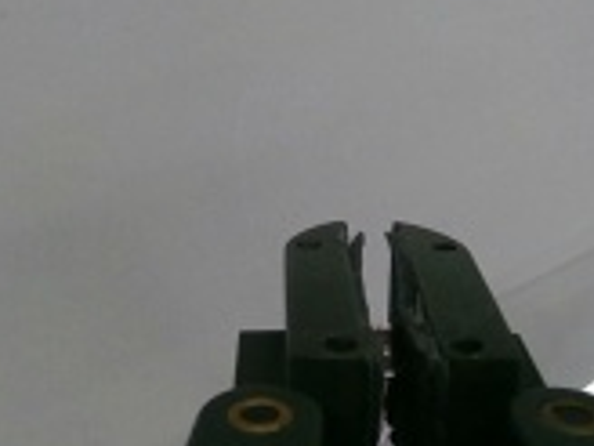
What's the z-distance of pixel (222, 164) from the camera?
(A) 418 millimetres (B) 165 millimetres (C) 263 millimetres (D) 664 millimetres
(B)
How far off is pixel (222, 168) from whoever took this picture?
(A) 588 millimetres (B) 1109 millimetres (C) 312 millimetres (D) 165 millimetres
(D)
What is the distance between the camera and pixel (208, 281)?
(A) 156 millimetres (B) 290 millimetres
(A)
What's the distance from my viewpoint to pixel (85, 81)?
(A) 81 millimetres (B) 171 millimetres (C) 39 millimetres
(B)
Report the depth value at pixel (161, 63).
(A) 111 millimetres (B) 174 millimetres
(B)
the camera and pixel (219, 208) more than 300 millimetres apart?
(A) Yes (B) No
(B)
What's the 3D distance pixel (222, 168) to pixel (418, 415)?
(A) 61 millimetres (B) 41 millimetres (C) 135 millimetres (D) 91 millimetres
(D)
Depth estimate for pixel (418, 415), please.
(A) 25 millimetres (B) 46 millimetres (C) 157 millimetres (D) 85 millimetres
(D)
